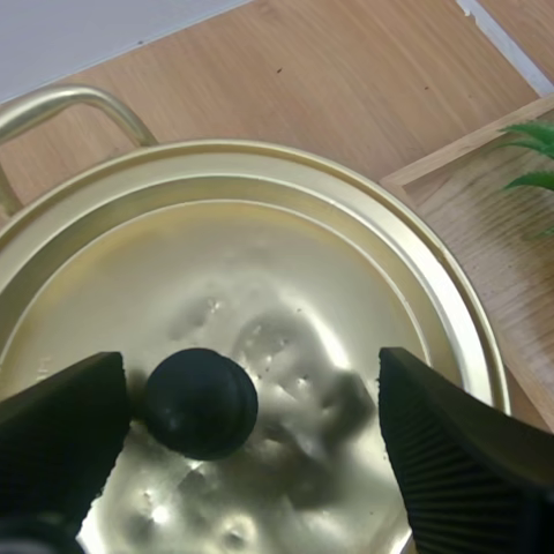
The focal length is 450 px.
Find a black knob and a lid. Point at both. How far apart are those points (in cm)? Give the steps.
Black knob: at (199, 403), depth ≈ 10.0 cm
Lid: at (255, 253), depth ≈ 14.3 cm
Gap across the image ≈ 3.6 cm
Depth gap = 14.3 - 10.0 = 4.3 cm
Distance = √(gap across the image² + depth gap²) = √(3.6² + 4.3²) = 5.6 cm
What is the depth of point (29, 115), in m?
0.13
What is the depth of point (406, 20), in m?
0.27
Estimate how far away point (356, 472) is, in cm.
12.3
